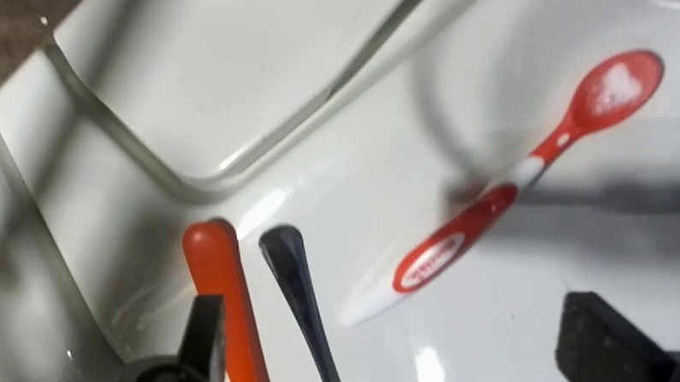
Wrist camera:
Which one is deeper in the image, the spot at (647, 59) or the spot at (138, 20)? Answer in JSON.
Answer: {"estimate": "spot at (138, 20)"}
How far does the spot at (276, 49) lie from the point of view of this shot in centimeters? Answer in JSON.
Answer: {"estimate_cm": 28.5}
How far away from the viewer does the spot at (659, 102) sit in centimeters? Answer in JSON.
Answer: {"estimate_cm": 26.2}
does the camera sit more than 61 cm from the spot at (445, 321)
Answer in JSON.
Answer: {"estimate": false}
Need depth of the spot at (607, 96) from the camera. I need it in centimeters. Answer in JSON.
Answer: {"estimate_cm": 26.0}
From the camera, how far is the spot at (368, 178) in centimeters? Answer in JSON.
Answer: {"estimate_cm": 27.9}
